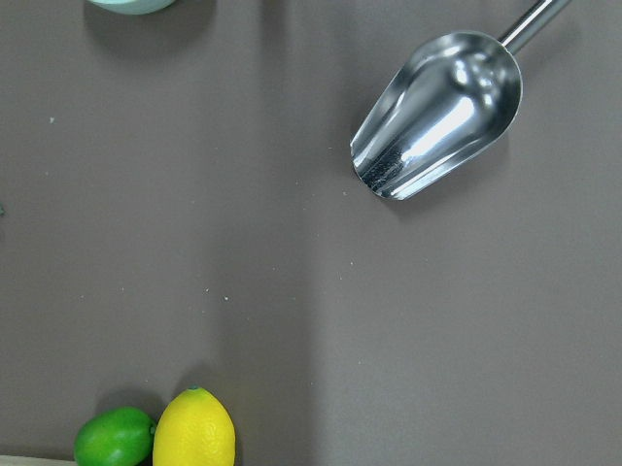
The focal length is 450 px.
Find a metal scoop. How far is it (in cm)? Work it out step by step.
Position in the image: (452, 99)
Endpoints: (417, 50), (507, 125)
Apparent span = √((507 − 417)² + (125 − 50)²) = 117 px
Physical span ≈ 9.4 cm
Depth = focal length × physical span ÷ apparent span = 450 × 9.4 ÷ 117 = 36.2 cm
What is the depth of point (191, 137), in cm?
42.0
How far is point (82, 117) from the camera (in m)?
0.434
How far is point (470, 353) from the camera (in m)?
0.381
